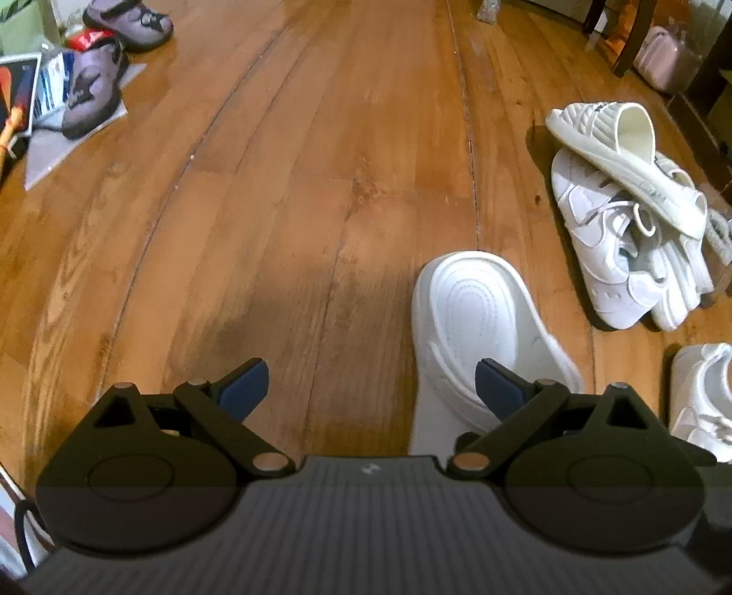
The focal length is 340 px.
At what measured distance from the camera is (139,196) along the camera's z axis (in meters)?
0.319

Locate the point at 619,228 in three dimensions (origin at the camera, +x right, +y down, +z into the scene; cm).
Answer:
(24.4, -5.4, 26.5)

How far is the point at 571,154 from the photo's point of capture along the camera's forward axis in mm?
345

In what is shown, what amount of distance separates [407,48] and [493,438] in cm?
61.8

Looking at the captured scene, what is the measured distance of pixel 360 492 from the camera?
5.2 cm

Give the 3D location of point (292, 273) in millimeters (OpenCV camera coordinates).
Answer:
(-70, -9, 296)

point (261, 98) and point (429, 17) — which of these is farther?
point (429, 17)

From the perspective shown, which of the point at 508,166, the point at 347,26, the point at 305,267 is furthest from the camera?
the point at 347,26

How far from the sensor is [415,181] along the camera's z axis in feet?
1.158

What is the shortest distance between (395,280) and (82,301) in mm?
328

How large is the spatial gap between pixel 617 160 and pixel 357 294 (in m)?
0.292

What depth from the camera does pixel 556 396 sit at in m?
0.079

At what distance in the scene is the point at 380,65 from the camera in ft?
1.499

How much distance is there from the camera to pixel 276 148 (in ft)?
1.178

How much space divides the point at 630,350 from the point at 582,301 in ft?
0.285

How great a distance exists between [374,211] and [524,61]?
0.535m

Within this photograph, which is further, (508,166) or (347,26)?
(347,26)

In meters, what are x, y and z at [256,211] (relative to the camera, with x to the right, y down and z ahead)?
(-0.114, -0.072, 0.321)

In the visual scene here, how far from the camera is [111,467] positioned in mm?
47

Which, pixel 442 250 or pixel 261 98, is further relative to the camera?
pixel 261 98

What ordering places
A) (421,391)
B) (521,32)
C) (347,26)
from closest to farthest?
1. (421,391)
2. (347,26)
3. (521,32)

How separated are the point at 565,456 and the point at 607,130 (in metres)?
0.350

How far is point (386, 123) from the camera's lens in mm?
391
